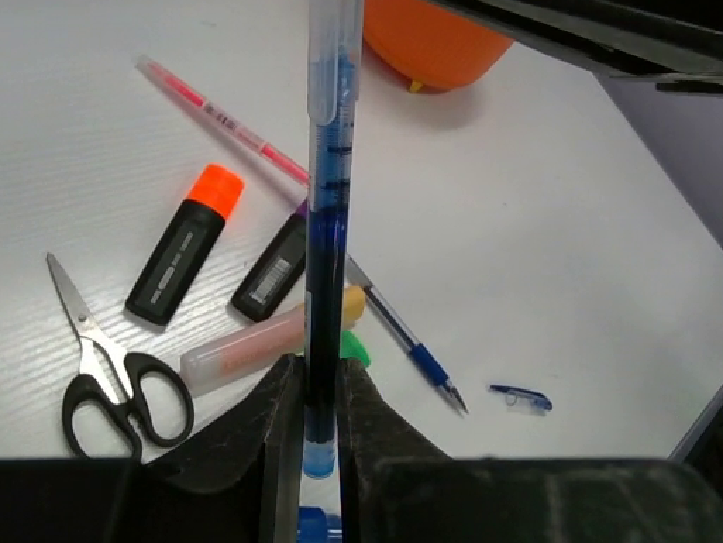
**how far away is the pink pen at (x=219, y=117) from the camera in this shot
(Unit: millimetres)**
Looks like 358 mm.

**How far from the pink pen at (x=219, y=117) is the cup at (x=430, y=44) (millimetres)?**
Roughly 182 mm in a straight line.

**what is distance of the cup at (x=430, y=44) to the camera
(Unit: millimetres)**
Maybe 437 mm.

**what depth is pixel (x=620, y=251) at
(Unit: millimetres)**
Somewhere near 529 mm.

